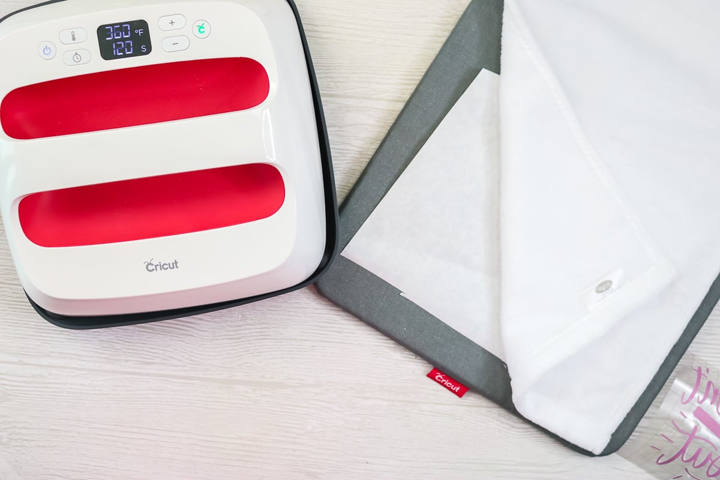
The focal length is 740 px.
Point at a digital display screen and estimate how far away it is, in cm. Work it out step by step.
Pixel: (123, 39)
Endpoints: (99, 42), (149, 37)
Span in pixels = √((149 − 99)² + (42 − 37)²) = 50 px
Physical span ≈ 3.6 cm
Distance from the camera = focal length × physical span / span in pixels = 740 × 3.6 / 50 = 53.3 cm
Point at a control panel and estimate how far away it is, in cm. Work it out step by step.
Pixel: (125, 39)
Endpoints: (37, 50), (212, 27)
Span in pixels = √((212 − 37)² + (50 − 27)²) = 177 px
Physical span ≈ 12.6 cm
Distance from the camera = focal length × physical span / span in pixels = 740 × 12.6 / 177 = 52.7 cm
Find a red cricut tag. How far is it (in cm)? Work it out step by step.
Pixel: (447, 382)
Endpoints: (429, 372), (465, 393)
Span in pixels = √((465 − 429)² + (393 − 372)²) = 42 px
Physical span ≈ 3.5 cm
Distance from the camera = focal length × physical span / span in pixels = 740 × 3.5 / 42 = 61.7 cm
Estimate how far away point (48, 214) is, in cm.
55.6
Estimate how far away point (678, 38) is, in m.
0.586
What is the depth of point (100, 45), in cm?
52.8
